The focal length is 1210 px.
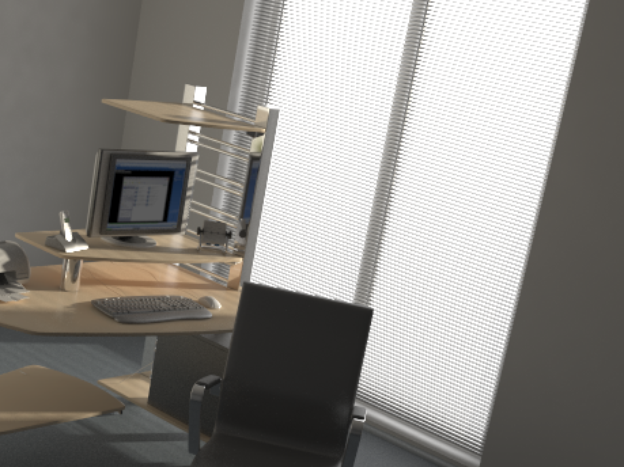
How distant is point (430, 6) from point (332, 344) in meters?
2.14

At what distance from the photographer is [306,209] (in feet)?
20.8

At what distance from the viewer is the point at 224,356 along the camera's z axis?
5162mm

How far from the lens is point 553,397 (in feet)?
17.6

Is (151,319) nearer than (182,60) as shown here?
Yes

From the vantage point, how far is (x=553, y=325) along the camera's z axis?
536 centimetres

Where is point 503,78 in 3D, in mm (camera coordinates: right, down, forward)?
(899, -727, 5685)

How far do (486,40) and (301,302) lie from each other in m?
1.89

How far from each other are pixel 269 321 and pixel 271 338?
0.06 meters

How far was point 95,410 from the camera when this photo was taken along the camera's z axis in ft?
16.2

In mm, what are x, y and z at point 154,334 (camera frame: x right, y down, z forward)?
(-607, 391, 4632)

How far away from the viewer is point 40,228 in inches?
271

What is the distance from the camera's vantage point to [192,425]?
4037 mm

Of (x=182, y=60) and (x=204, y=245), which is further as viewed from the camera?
(x=182, y=60)

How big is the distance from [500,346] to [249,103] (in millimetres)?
1993

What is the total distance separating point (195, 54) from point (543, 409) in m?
2.79

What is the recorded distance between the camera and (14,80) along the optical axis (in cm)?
649

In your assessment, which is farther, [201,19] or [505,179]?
[201,19]

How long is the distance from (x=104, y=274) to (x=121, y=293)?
0.87ft

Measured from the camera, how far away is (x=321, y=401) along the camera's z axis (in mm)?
4298

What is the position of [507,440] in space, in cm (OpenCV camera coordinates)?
(91, 96, 554)

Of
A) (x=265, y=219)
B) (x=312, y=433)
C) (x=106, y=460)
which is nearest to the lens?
(x=312, y=433)

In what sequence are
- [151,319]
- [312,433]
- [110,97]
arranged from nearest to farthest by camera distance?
[312,433]
[151,319]
[110,97]
